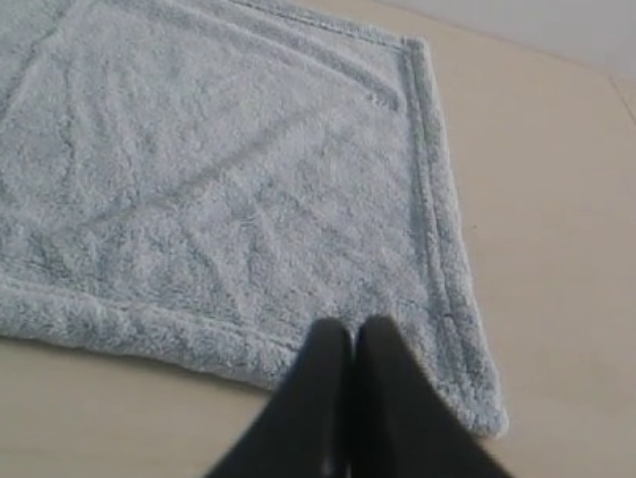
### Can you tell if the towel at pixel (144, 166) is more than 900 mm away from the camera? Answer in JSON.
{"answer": false}

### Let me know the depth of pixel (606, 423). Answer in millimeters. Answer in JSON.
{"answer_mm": 378}

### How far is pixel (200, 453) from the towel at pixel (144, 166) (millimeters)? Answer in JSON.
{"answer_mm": 159}

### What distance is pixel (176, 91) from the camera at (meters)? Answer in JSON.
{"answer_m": 0.458}

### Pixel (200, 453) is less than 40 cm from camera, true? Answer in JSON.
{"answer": true}

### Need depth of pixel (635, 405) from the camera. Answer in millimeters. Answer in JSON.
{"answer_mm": 393}

